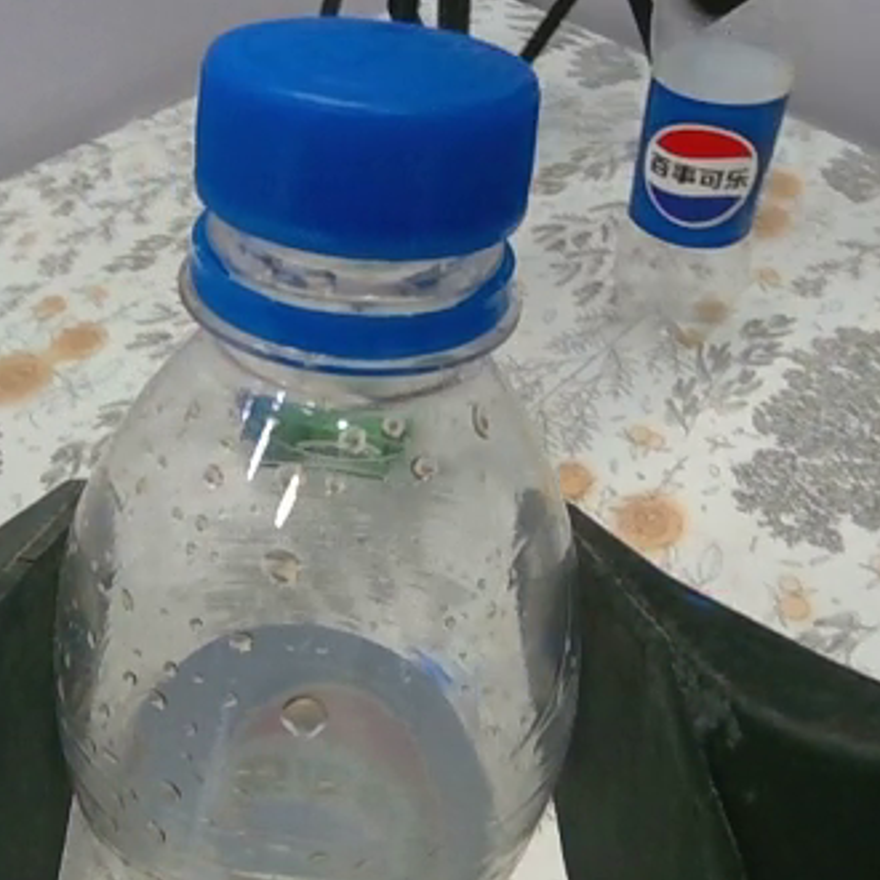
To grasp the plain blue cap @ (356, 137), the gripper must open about 2.8cm.
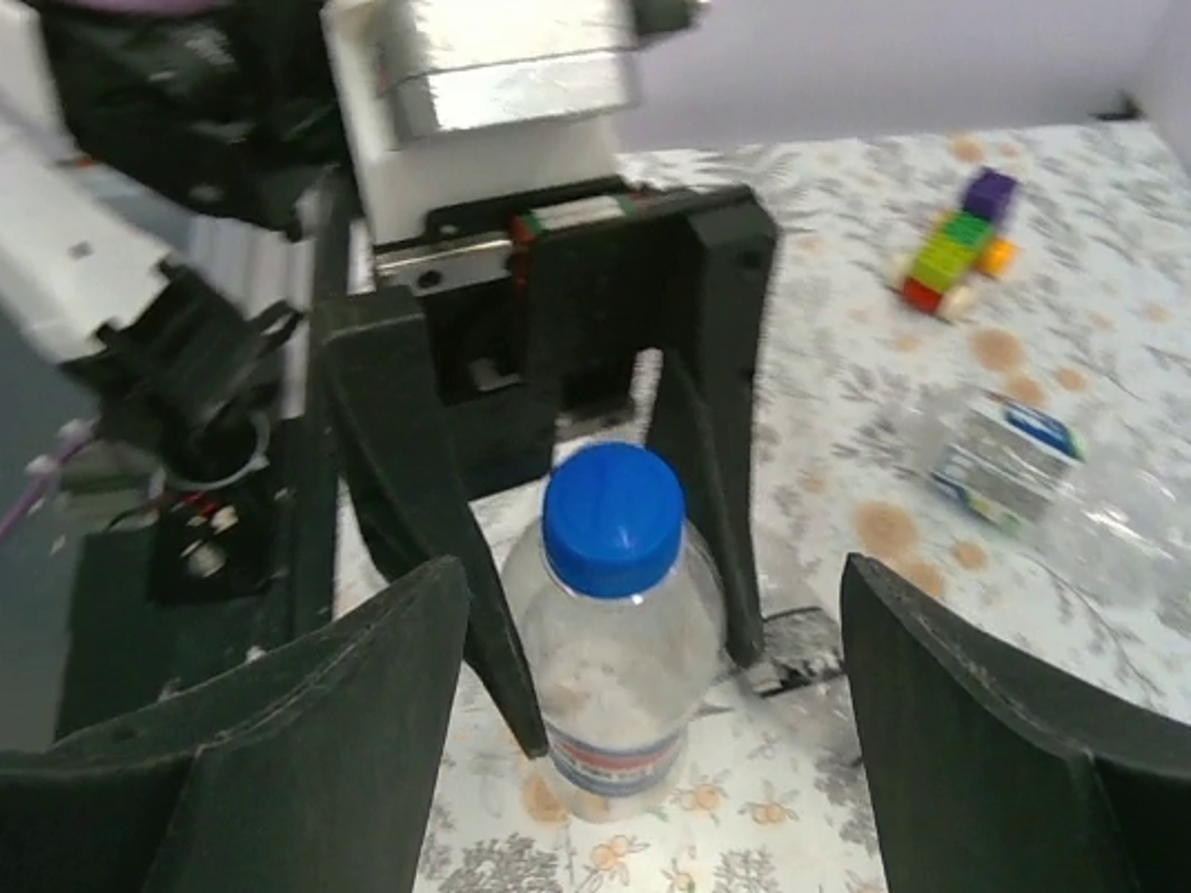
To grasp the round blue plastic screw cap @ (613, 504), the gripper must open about 2.8cm.
